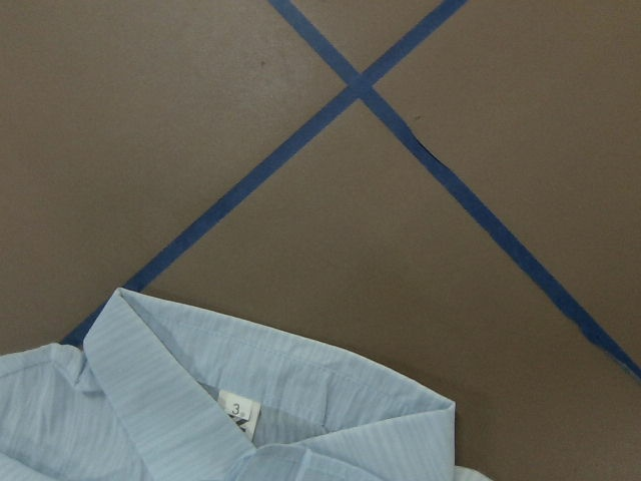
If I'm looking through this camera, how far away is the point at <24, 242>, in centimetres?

roughly 28.5 centimetres

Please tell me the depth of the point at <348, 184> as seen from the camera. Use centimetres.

roughly 26.9 centimetres

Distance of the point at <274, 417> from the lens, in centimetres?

roughly 24.9 centimetres

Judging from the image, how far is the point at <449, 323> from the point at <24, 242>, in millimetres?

roughly 259 millimetres

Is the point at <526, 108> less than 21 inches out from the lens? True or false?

true

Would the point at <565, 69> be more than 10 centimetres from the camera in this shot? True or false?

true

